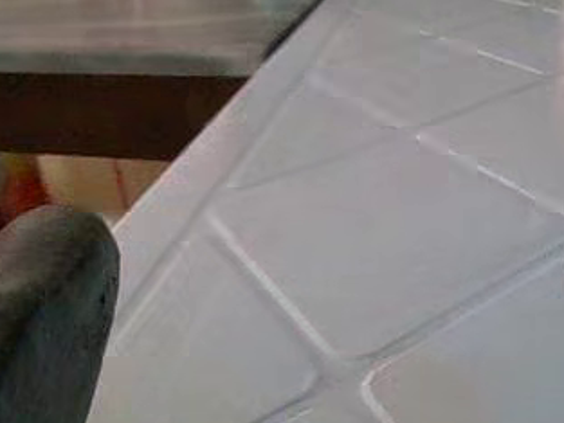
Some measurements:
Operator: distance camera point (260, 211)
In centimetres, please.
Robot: 27 cm.
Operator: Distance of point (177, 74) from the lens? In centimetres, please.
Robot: 49 cm.
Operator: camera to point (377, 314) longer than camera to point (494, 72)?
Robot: No.
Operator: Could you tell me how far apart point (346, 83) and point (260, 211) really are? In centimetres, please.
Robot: 15 cm.
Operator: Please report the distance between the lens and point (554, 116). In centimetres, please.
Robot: 34 cm.
